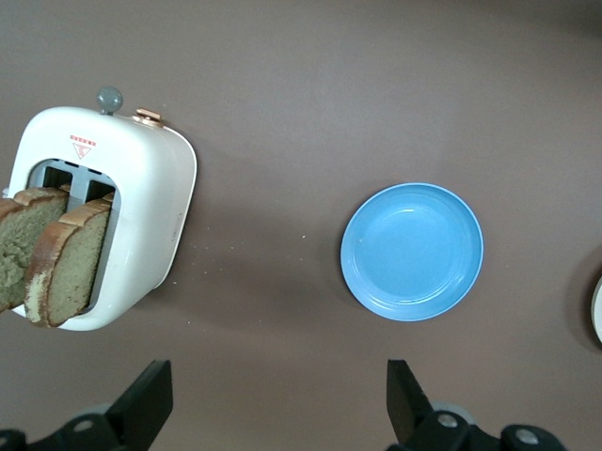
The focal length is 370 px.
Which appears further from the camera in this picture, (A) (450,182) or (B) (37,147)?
(A) (450,182)

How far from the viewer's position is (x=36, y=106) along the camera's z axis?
484 millimetres

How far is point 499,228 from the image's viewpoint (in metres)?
0.529

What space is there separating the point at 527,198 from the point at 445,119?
0.550 ft

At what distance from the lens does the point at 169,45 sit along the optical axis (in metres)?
0.474

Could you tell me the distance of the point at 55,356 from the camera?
1.812ft

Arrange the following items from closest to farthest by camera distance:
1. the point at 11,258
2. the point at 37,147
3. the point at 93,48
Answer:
the point at 11,258 → the point at 37,147 → the point at 93,48

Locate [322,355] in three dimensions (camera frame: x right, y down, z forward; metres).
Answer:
(0.028, 0.194, 0.560)

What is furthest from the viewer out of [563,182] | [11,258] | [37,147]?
[563,182]

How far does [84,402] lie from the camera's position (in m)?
0.568

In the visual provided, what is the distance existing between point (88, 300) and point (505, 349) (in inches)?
22.88

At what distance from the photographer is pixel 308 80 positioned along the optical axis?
485 mm

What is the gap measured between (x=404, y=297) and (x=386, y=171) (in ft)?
0.612

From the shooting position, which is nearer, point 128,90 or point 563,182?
point 128,90

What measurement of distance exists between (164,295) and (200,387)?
6.27 inches

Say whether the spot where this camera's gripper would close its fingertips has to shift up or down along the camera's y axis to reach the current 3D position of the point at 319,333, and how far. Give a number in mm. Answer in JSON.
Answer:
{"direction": "down", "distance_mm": 95}

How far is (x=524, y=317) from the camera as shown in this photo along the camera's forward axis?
555mm

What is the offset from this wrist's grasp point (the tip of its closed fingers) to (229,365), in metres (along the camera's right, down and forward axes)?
(-0.105, 0.149, 0.396)

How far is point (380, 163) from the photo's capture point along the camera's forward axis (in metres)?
0.508

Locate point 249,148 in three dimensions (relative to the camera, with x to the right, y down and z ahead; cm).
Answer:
(-7.5, -11.1, 50.1)

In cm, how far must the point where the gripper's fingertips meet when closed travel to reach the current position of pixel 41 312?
24.4

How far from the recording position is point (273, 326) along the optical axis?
0.550 m

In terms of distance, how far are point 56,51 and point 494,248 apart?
26.00 inches

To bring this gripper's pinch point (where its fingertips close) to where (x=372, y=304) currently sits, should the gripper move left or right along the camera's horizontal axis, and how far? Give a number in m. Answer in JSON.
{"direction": "right", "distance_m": 0.109}

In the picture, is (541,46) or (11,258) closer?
(11,258)

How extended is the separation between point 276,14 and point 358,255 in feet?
1.118

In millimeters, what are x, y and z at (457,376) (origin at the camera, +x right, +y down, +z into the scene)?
(242, 232, 572)
